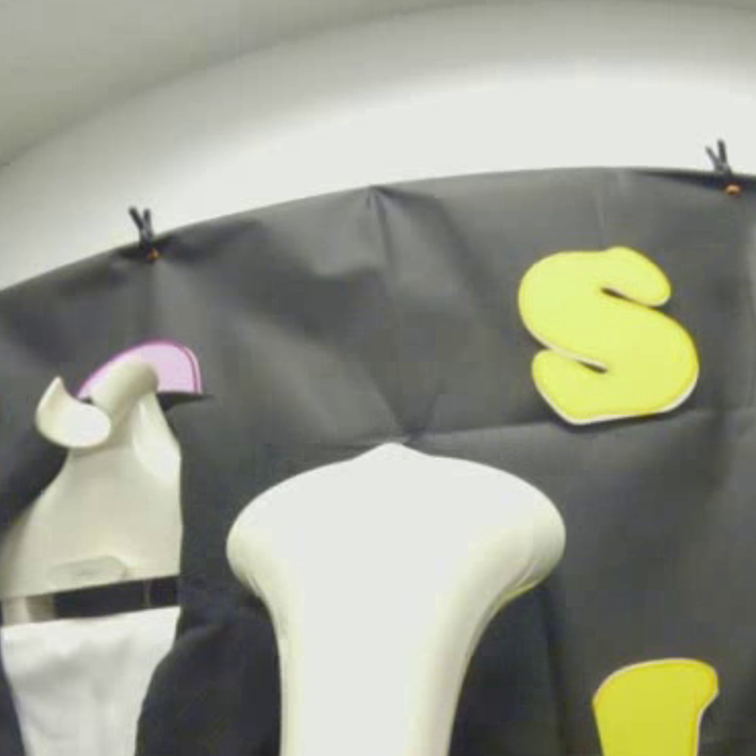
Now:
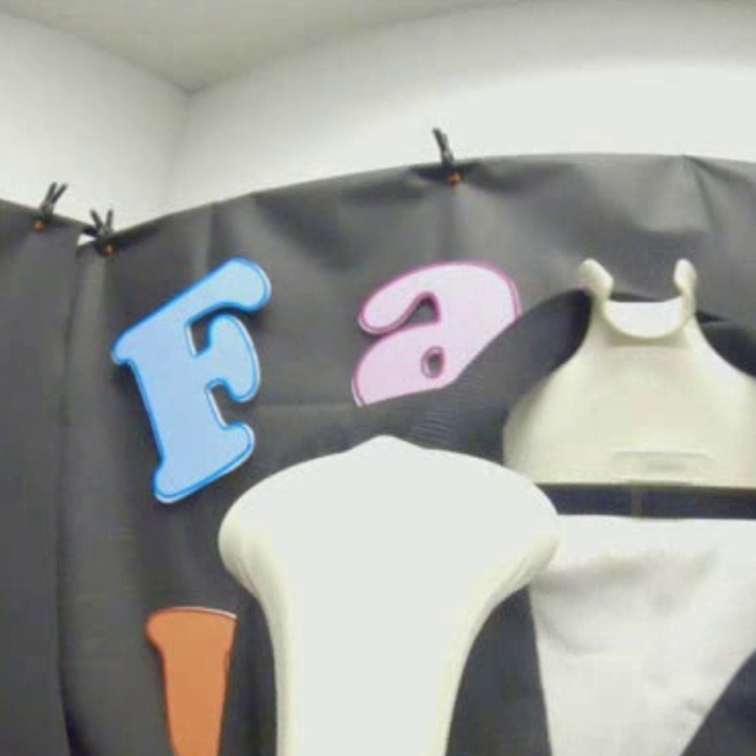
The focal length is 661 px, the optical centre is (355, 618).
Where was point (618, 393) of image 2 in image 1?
[80, 501]
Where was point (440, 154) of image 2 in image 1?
[139, 232]
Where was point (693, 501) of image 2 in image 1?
[118, 598]
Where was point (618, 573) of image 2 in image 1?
[50, 673]
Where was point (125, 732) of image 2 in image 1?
out of view
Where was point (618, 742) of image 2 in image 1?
out of view
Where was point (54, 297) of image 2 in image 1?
out of view
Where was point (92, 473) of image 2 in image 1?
out of view
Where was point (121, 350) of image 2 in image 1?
out of view
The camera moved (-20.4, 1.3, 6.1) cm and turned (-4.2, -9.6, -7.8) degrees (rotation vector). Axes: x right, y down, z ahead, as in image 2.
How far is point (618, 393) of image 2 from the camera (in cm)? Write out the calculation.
Match in image 1: (80, 501)
Lens distortion: too large to triangulate
Depth by eye ≈ 26.6 cm
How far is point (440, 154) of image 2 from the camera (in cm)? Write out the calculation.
Match in image 1: (139, 232)
Lens distortion: too large to triangulate
Depth by eye ≈ 66.4 cm
